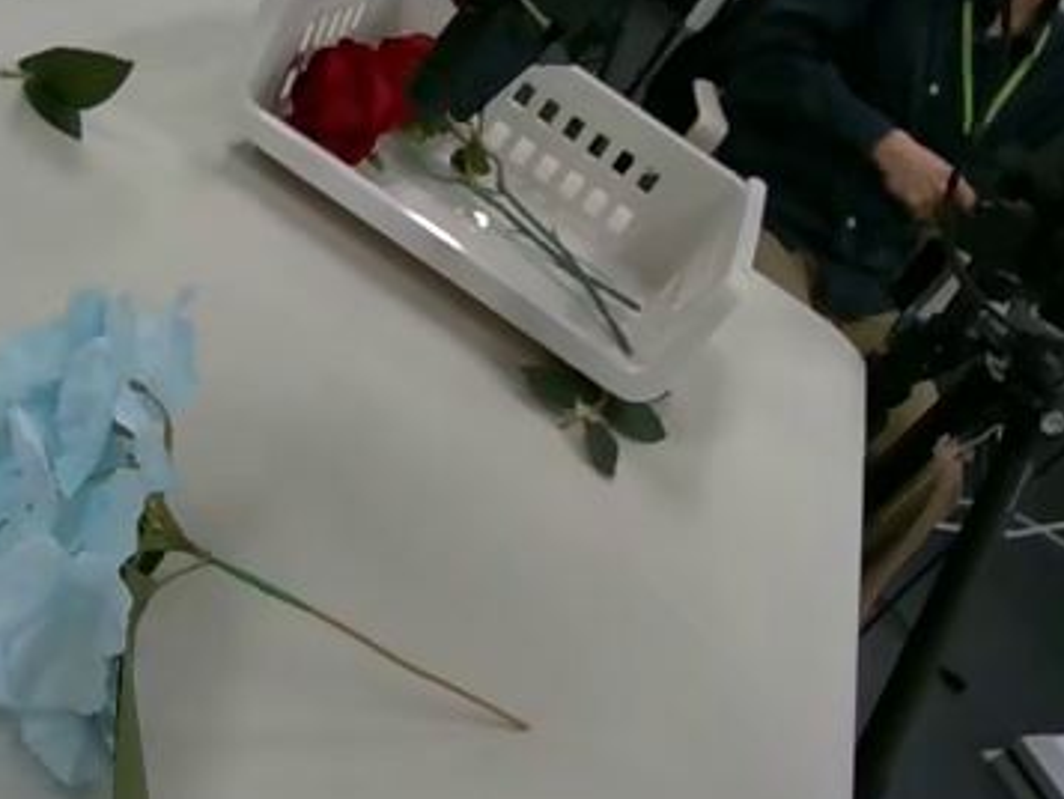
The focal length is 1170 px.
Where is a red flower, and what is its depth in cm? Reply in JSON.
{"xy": [344, 99], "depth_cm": 82.6}
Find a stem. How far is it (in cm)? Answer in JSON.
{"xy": [207, 556], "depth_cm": 50.1}
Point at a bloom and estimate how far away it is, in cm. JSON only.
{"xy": [31, 603], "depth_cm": 37.7}
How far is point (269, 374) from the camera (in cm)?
64.2
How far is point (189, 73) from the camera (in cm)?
87.1
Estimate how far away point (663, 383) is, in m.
0.76
